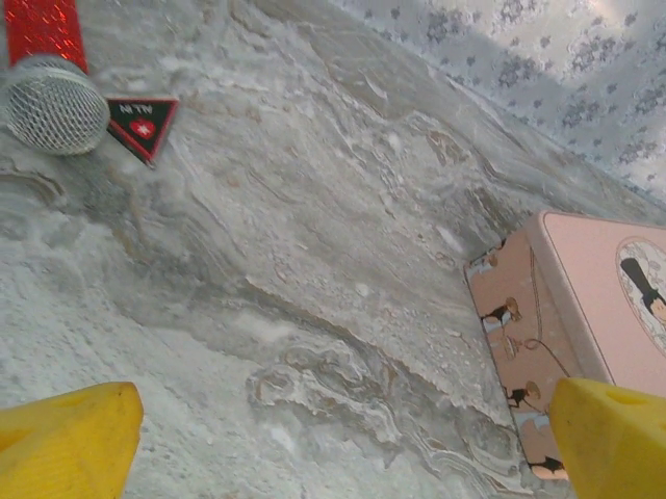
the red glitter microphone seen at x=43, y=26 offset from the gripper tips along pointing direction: 0.20 meters
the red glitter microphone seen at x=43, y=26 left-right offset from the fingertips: 0.18 meters to the left
